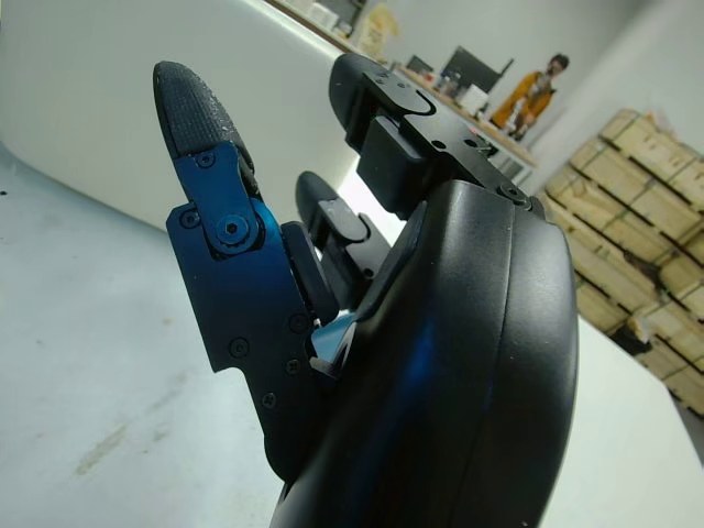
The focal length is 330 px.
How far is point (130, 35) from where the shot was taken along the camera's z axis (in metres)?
0.187

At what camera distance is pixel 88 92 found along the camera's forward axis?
20.7 cm

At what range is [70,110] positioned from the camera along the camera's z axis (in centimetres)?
21.4

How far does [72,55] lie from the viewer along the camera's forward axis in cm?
19.5

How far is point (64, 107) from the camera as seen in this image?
0.213m

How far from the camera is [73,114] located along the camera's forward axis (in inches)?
8.50

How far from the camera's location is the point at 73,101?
211mm
